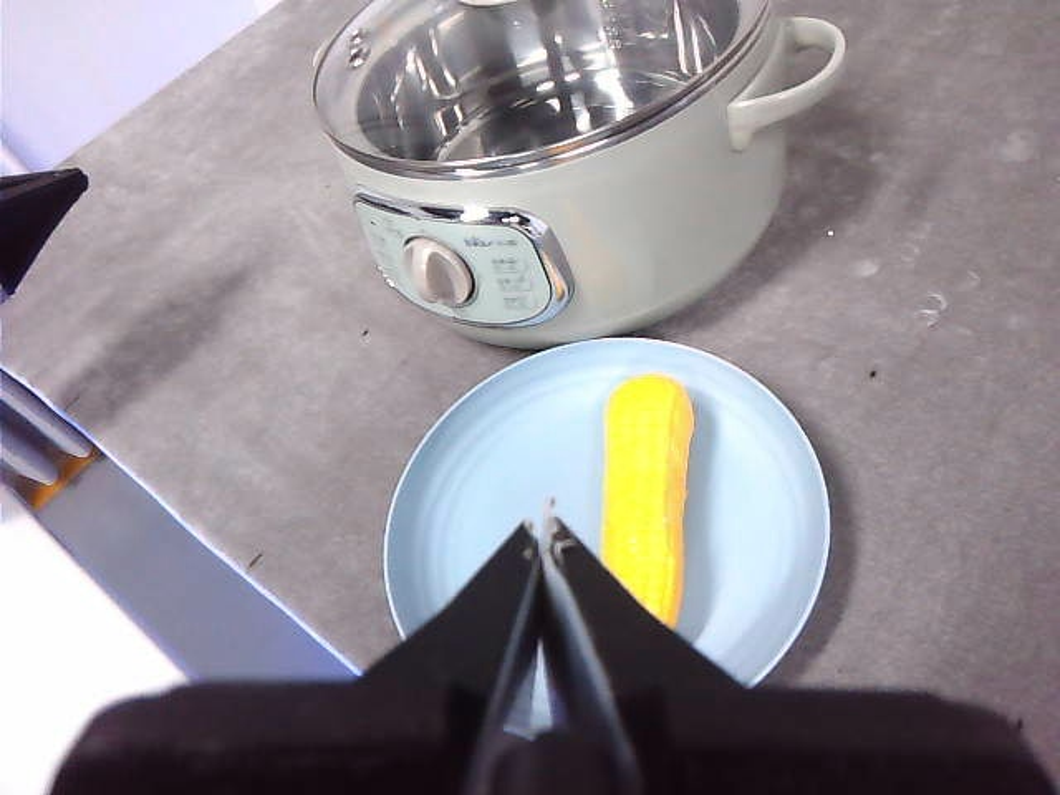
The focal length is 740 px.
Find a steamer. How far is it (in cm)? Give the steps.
Position in the image: (664, 232)
Edges: (346, 174), (784, 174)
Size in pixels = 784 − 346 = 438 px
Real size ≈ 22.1 cm
Distance from the camera = focal length × real size / size in pixels = 740 × 22.1 / 438 = 37.3 cm
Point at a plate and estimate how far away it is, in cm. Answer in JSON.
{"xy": [481, 499], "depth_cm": 37.4}
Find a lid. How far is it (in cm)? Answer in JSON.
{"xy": [530, 77], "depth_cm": 47.6}
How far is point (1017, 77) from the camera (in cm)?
46.5
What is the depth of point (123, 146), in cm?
72.1
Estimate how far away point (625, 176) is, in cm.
32.4
